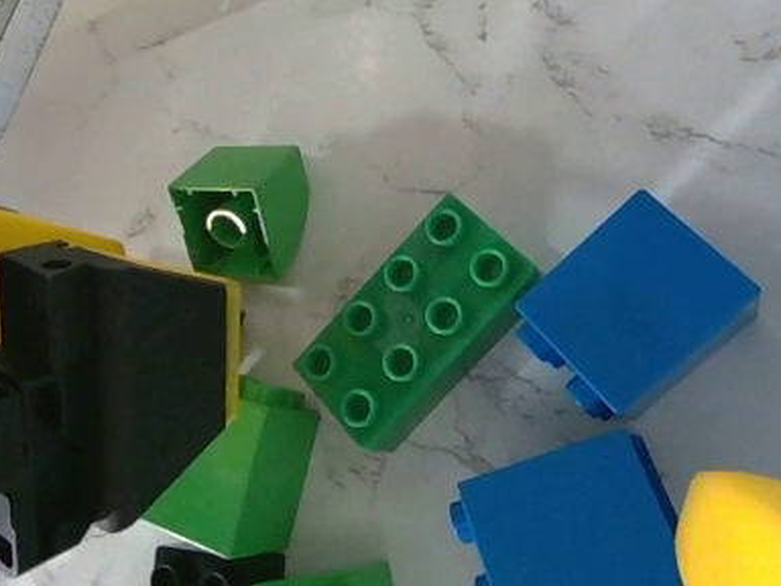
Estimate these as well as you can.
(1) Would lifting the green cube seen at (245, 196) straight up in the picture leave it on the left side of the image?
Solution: yes
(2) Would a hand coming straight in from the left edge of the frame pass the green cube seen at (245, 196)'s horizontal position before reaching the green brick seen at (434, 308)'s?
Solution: yes
